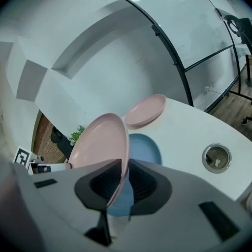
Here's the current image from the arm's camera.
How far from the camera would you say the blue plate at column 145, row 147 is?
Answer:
The distance between the camera and the blue plate at column 145, row 147 comes out to 0.217 meters.
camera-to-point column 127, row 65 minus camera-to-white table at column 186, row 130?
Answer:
The depth gap between the white table at column 186, row 130 and the farther point column 127, row 65 is 0.368 meters.
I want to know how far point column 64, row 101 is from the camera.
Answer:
The picture puts point column 64, row 101 at a depth of 0.491 meters.
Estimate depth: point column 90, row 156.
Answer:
Point column 90, row 156 sits 0.196 meters from the camera.
